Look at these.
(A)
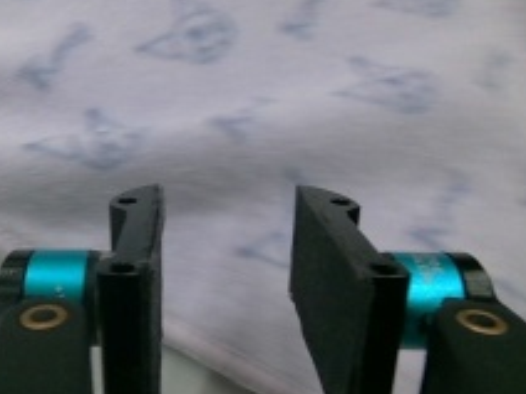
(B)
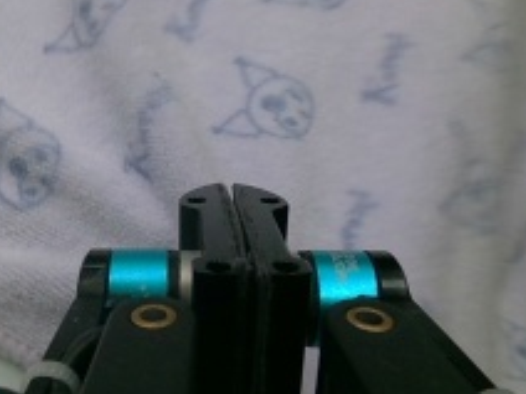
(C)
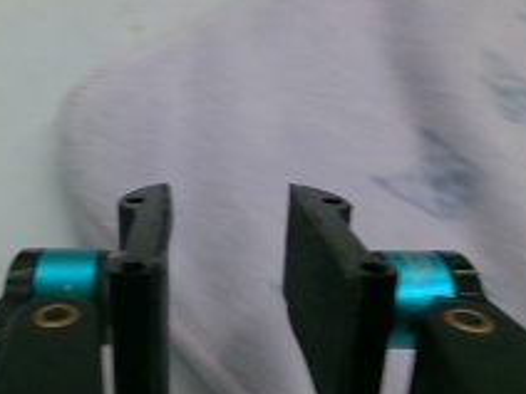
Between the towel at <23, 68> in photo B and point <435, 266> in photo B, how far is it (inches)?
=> approx. 4.7 inches
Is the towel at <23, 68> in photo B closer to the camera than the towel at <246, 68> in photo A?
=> yes
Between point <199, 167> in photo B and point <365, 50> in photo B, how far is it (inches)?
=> approx. 2.9 inches
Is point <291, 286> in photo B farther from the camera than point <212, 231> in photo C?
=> no
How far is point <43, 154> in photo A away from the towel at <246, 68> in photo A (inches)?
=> approx. 2.6 inches
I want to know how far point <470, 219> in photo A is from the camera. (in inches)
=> approx. 5.7 inches
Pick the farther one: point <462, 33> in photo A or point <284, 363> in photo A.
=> point <462, 33> in photo A
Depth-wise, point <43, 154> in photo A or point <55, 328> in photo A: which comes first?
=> point <55, 328> in photo A
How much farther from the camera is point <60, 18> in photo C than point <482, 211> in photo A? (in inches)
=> 1.4 inches
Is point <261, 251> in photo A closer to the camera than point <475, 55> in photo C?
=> yes
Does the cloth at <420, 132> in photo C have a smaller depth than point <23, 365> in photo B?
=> no
